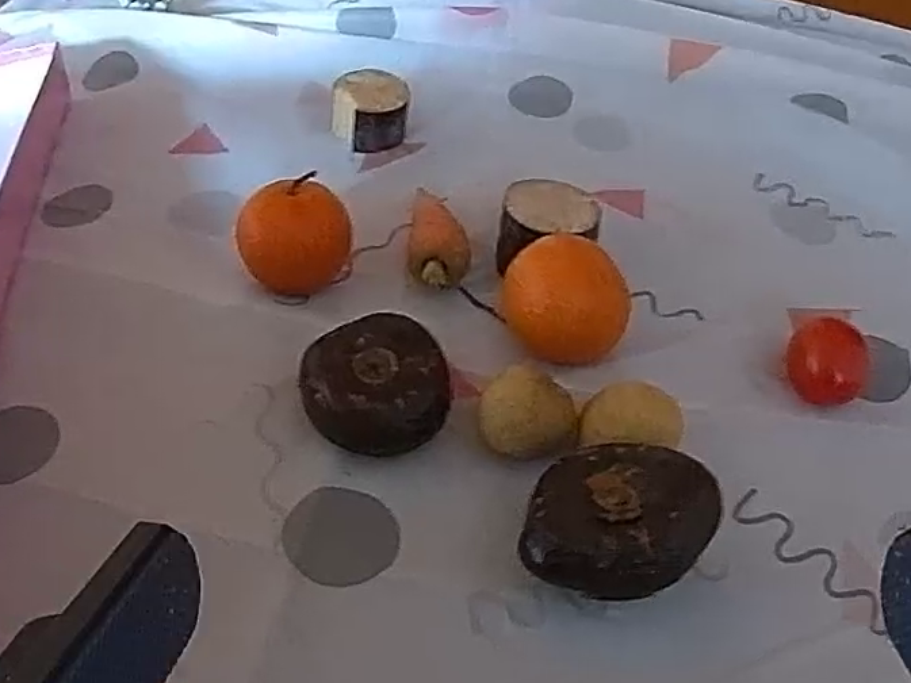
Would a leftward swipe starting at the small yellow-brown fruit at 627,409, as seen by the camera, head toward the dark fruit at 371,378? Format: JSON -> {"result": "yes"}
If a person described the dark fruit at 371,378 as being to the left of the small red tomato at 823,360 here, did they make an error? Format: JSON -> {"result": "no"}
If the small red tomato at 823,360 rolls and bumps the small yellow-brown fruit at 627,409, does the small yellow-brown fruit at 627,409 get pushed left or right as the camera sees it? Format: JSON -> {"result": "left"}
